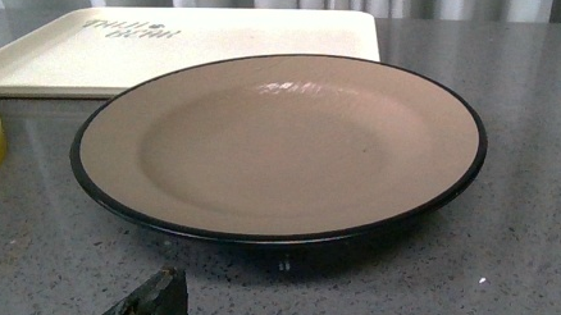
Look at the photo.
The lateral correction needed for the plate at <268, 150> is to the left.
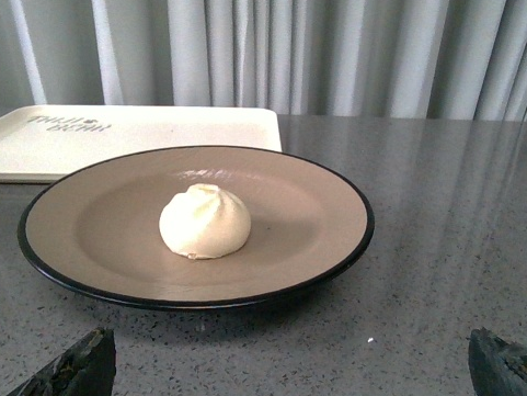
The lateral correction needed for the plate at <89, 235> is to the left.
